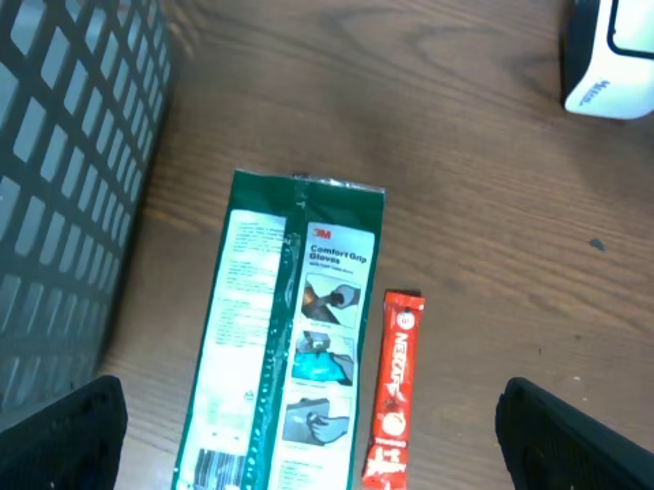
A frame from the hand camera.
If the small orange-edged packet near column 406, row 325 started tipping sideways toward the long green glove package, which side of the small orange-edged packet near column 406, row 325, right or left as the camera sees it, would need a brace?

Left

Which way, left or right in the image, would the small orange-edged packet near column 406, row 325 be shoved if the long green glove package were pushed straight into it?

Right

